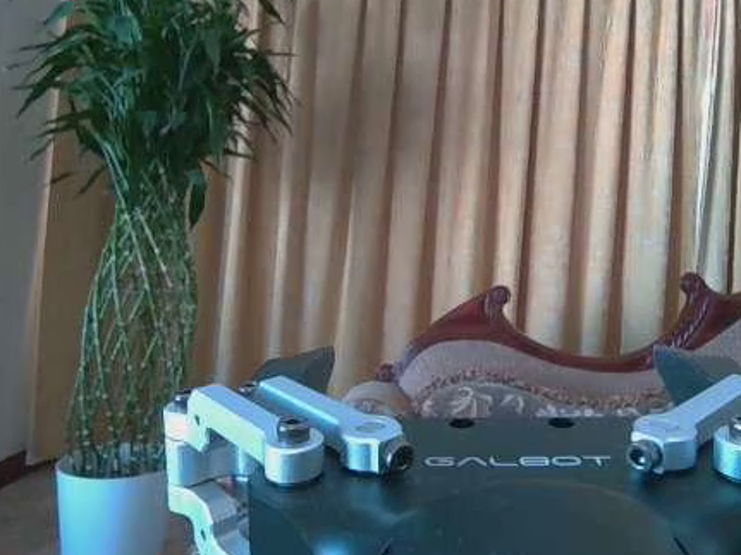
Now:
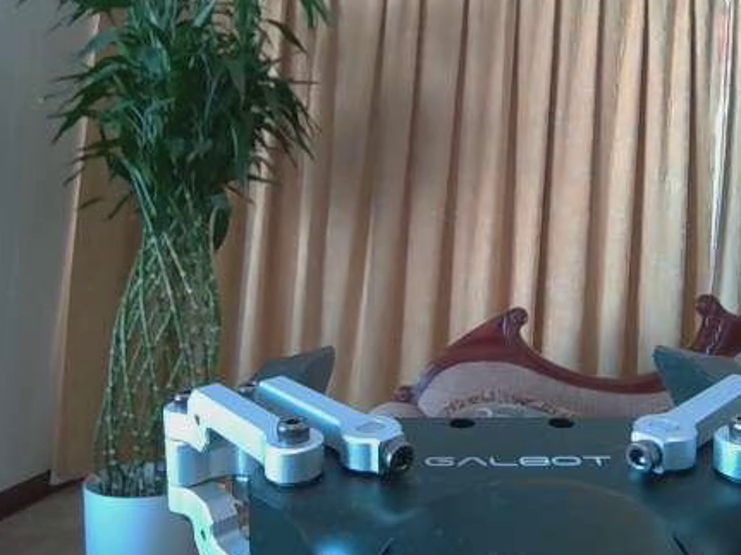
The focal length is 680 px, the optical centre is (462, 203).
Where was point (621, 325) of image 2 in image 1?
[605, 303]
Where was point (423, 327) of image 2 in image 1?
[405, 305]
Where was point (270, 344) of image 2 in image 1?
[250, 323]
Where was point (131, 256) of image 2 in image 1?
[104, 233]
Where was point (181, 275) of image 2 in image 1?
[155, 252]
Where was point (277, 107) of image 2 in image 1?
[254, 79]
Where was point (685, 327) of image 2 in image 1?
[668, 304]
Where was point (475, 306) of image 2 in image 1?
[457, 283]
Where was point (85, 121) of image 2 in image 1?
[54, 92]
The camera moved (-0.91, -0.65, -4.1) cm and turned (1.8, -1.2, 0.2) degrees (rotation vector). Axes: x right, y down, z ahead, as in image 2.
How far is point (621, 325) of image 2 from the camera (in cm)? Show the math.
Same point in image 1: (605, 303)
Lens distortion: small
With the camera's turn undone = (605, 303) rotated by (-1.8, 1.2, -0.2) degrees = (621, 325)
Shift in x = 621 − 621 = 0 px, too small to triangulate
Depth by eye ≈ 253.8 cm
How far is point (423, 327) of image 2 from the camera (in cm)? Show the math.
Same point in image 1: (405, 305)
Lens distortion: small
With the camera's turn undone = (405, 305) rotated by (-1.8, 1.2, -0.2) degrees = (419, 327)
Shift in x = 419 − 423 = -4 px, too small to triangulate
Depth by eye ≈ 261.7 cm
